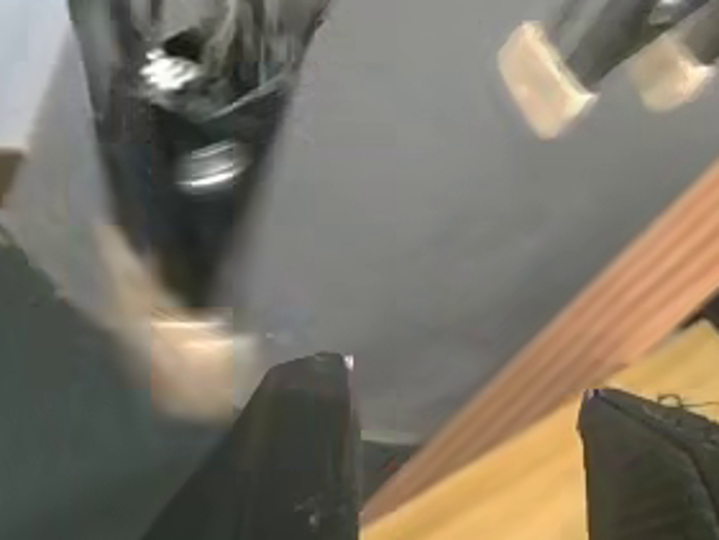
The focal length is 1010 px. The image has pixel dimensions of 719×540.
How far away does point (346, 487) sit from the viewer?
0.073 meters

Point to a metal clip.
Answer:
[182,67]

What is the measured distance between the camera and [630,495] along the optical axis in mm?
85

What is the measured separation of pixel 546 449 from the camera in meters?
0.433

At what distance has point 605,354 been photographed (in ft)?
1.719
